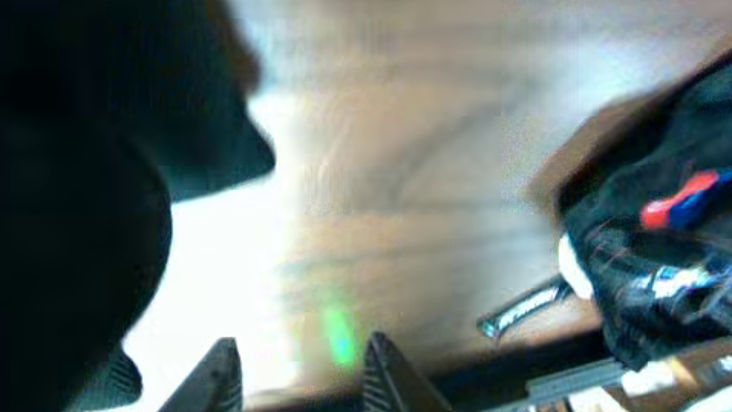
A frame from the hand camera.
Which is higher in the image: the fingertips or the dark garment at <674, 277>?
In the image, the dark garment at <674, 277> appears higher than the fingertips.
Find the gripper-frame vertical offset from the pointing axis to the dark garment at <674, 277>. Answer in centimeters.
It's 6 centimeters down.
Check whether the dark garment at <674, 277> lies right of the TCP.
Yes
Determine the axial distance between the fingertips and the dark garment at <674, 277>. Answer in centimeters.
Still 12 centimeters.
